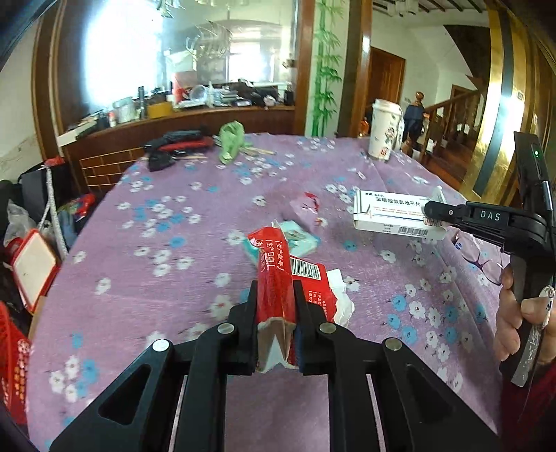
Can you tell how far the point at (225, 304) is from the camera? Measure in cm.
Roughly 20.3 cm from the viewpoint.

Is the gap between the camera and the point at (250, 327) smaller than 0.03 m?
No

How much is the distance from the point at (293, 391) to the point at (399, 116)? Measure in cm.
Best guess: 66.1 cm.

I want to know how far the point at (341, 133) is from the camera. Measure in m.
Its depth is about 0.929 m.

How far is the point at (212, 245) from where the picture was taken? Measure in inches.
I'd say 10.4 in.

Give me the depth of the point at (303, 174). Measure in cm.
Roughly 44.2 cm from the viewpoint.

